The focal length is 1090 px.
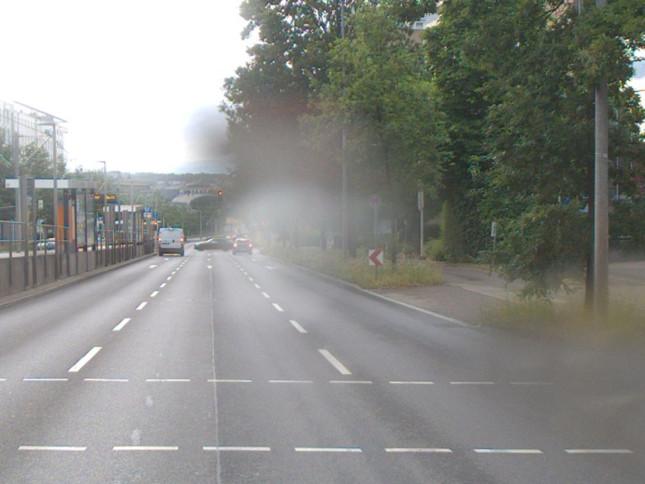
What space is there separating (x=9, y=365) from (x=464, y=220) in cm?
4107

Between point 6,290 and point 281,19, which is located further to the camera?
point 281,19

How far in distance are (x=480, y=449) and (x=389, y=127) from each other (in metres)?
28.9

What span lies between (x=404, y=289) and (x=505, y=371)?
20783mm

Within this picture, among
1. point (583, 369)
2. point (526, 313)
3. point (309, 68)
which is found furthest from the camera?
point (309, 68)

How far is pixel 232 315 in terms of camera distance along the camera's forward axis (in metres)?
23.0

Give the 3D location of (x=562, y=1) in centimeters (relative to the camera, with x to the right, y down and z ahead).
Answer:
(433, -416, 2021)

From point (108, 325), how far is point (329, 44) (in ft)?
94.0

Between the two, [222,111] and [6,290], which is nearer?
[6,290]

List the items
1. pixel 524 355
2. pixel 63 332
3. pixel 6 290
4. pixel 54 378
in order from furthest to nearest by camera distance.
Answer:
1. pixel 6 290
2. pixel 63 332
3. pixel 524 355
4. pixel 54 378

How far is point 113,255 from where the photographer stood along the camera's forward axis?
5781cm

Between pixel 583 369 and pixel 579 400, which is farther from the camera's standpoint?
pixel 583 369

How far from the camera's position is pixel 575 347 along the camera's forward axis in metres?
15.5

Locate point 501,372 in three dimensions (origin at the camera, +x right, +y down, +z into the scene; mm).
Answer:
(2203, 1536, 13643)

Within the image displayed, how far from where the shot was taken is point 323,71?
149 ft

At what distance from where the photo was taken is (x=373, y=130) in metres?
37.9

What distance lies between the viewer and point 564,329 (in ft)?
54.5

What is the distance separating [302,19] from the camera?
44.9 meters

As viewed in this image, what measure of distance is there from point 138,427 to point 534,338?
9.17m

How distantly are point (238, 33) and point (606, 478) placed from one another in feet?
141

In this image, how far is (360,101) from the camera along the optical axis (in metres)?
37.0

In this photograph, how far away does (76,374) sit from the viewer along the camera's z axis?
41.0 ft

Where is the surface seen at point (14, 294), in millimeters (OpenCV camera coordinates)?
(-8065, 1320, 27982)
